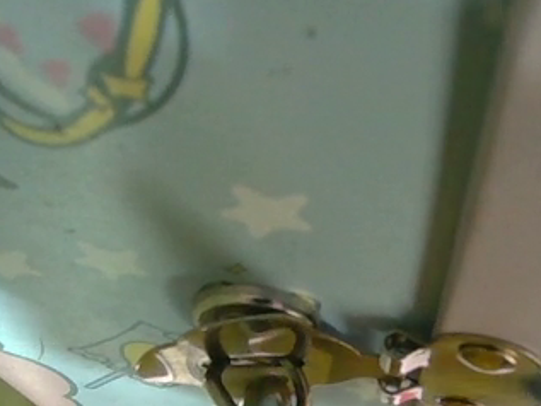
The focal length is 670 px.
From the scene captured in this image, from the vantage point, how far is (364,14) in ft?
0.15

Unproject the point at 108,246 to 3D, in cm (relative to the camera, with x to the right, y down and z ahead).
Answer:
(-1.8, 0.5, 7.3)

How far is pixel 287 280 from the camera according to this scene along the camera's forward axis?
0.07 metres

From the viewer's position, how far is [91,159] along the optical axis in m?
0.06

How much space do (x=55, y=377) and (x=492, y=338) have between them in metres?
0.07

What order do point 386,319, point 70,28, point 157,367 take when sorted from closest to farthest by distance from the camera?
point 70,28, point 386,319, point 157,367

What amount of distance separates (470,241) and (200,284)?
0.03 m

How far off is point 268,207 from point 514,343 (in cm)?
3.2

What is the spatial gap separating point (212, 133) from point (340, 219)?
0.57 inches

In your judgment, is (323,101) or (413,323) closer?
(323,101)

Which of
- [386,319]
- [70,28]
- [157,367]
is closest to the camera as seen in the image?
[70,28]

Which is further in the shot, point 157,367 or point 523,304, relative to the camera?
point 157,367

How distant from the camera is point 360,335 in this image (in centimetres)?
7.7

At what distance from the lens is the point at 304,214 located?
63 millimetres

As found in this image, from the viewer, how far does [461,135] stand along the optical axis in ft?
0.17

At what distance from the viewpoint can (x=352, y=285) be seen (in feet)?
0.23

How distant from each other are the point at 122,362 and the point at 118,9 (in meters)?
0.06

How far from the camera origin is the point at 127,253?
0.07 meters

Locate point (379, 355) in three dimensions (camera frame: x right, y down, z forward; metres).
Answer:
(0.013, 0.019, 0.081)

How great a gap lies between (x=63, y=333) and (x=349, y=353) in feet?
0.13

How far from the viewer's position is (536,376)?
7.7 centimetres

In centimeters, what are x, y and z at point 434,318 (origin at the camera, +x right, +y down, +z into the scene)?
(1.8, 1.3, 7.2)
